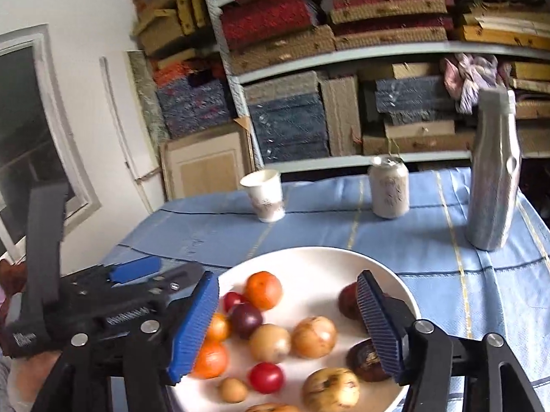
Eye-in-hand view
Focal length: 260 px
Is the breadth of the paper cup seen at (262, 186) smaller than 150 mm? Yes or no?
Yes
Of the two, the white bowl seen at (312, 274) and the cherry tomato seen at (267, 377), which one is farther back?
The white bowl
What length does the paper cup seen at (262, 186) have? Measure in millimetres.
Approx. 101 mm
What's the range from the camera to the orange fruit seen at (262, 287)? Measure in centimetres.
Approx. 27.6 cm
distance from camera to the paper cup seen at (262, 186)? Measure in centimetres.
Approx. 45.2 cm
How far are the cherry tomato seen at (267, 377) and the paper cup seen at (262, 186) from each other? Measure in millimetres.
Approx. 321 mm
